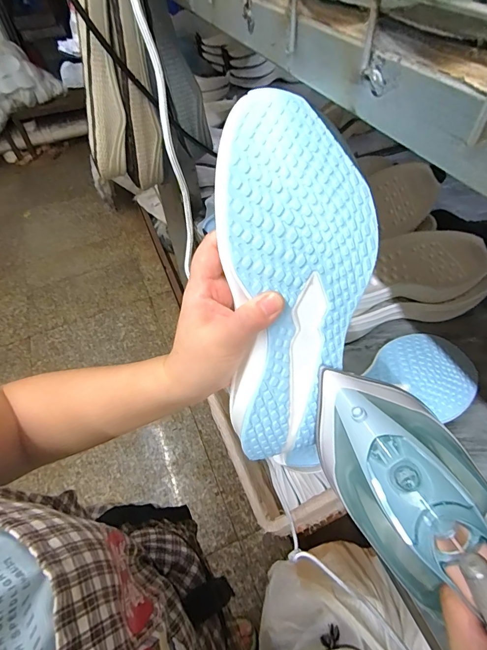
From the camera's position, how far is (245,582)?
1.106m

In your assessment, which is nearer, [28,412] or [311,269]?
[311,269]

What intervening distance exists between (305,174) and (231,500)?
4.067 feet

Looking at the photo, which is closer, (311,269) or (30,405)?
(311,269)

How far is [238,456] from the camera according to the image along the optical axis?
84.9 centimetres

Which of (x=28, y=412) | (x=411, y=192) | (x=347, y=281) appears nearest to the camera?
(x=347, y=281)

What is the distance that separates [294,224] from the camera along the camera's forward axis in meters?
0.227

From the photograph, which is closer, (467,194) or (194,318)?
(194,318)

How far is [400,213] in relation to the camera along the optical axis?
575mm

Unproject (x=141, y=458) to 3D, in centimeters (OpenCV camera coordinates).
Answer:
(-38.4, 50.2, 135.8)

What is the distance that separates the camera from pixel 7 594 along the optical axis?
17.7 centimetres

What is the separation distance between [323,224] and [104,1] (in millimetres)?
372

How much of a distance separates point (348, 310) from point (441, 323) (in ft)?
1.110

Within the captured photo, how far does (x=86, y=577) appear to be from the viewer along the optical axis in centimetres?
21.1

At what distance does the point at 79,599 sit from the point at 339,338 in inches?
8.91

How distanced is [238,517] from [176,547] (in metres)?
0.861

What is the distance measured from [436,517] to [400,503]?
20 mm

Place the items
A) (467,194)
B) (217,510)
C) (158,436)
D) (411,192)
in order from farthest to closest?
(158,436) > (217,510) > (467,194) > (411,192)

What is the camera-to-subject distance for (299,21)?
0.637 feet

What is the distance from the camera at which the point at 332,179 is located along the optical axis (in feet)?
0.764

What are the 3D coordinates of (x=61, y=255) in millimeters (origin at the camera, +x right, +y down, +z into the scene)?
(-1120, -428, 2218)

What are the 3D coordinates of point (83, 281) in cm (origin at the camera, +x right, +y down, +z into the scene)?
(-92.1, -24.8, 207.6)

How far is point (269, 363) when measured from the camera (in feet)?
0.832
